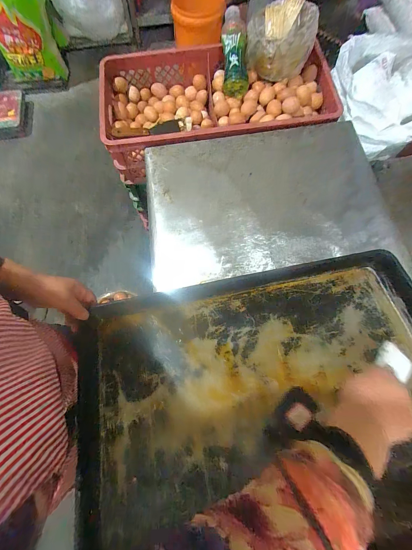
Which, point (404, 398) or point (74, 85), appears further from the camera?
point (74, 85)

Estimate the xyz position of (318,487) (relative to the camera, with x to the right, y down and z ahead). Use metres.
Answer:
(0.101, 0.193, 0.238)

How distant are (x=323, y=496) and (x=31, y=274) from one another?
18.10 inches

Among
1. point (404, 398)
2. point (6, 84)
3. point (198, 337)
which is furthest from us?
point (6, 84)

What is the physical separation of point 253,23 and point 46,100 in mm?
1598

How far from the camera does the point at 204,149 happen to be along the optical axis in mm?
594

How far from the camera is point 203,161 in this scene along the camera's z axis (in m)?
0.58

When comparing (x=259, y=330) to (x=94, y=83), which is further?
(x=94, y=83)

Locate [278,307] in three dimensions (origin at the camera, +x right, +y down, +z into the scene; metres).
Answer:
(0.139, 0.062, 0.489)

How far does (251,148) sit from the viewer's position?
60.7 centimetres

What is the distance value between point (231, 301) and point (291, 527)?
321mm

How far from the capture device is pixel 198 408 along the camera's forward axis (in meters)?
0.42

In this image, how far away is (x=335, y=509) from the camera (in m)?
0.22

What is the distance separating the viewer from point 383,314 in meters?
0.48

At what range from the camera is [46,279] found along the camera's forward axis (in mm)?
387

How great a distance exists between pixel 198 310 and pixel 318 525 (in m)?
0.32

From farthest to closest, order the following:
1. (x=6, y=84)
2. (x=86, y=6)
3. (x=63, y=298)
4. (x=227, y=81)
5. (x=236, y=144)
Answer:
(x=6, y=84), (x=86, y=6), (x=227, y=81), (x=236, y=144), (x=63, y=298)

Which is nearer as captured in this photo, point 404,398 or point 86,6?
point 404,398

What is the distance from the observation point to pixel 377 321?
0.48 m

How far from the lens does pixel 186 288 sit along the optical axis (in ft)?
1.51

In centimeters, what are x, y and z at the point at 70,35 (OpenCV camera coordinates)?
(-81.9, -144.0, 131.4)

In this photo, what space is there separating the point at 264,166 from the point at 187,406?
0.55m

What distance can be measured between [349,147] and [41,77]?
6.053ft
